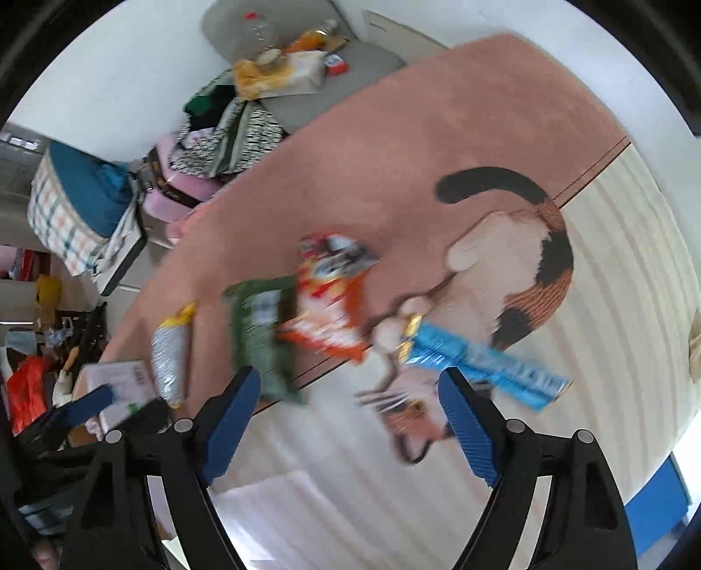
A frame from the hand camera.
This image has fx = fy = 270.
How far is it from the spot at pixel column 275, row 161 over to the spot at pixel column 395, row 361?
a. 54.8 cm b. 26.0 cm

b

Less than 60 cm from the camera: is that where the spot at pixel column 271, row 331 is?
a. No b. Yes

b

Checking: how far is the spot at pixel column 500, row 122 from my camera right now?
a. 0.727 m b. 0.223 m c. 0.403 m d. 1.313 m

b

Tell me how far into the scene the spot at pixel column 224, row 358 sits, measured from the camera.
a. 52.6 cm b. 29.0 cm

b

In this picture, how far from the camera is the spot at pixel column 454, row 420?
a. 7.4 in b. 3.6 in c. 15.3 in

b

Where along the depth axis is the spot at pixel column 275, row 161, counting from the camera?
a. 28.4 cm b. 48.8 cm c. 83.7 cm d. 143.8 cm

a

